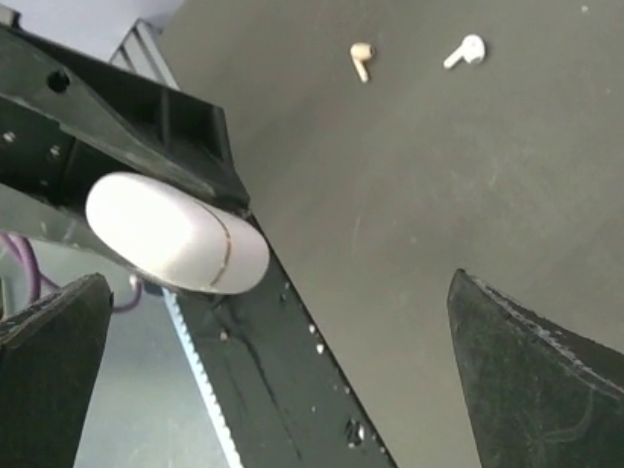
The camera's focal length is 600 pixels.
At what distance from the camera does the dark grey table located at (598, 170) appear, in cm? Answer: 35.1cm
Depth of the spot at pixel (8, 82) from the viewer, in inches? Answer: 7.8in
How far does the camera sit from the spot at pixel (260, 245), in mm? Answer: 174mm
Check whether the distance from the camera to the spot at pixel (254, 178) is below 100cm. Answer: Yes
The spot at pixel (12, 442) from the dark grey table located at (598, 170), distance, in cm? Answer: 34.2cm
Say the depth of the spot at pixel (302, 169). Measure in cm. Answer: 50.3cm
